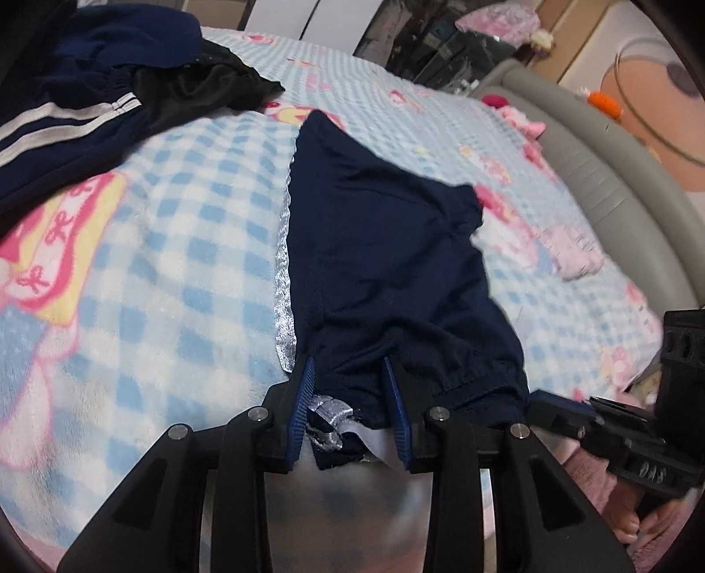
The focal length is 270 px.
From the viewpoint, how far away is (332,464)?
0.093 m

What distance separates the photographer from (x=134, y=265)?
0.098 m

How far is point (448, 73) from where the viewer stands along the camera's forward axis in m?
1.515

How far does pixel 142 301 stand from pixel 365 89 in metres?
0.738

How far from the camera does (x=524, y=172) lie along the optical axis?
598 mm

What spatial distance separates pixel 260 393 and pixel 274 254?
78 mm

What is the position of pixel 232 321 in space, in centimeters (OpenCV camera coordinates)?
(-4.8, 1.2, 10.8)

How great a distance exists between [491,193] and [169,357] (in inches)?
19.92

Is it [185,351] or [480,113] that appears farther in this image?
[480,113]

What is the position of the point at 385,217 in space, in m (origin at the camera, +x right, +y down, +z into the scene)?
(0.029, -0.056, 0.192)

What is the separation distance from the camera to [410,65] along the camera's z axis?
147.1 centimetres

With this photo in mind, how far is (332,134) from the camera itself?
205 mm

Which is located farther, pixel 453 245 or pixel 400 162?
pixel 400 162

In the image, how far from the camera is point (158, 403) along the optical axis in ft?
0.254

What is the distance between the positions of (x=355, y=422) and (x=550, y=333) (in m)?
0.222

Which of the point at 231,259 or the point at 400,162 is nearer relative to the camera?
the point at 231,259

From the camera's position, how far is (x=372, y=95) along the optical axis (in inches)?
21.69
